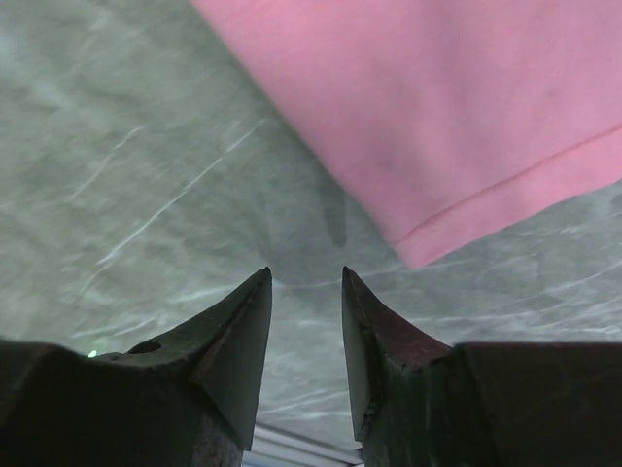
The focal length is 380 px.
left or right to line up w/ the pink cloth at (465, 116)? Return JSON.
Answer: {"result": "right"}
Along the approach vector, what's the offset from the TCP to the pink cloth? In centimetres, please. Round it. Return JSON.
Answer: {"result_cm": 2}
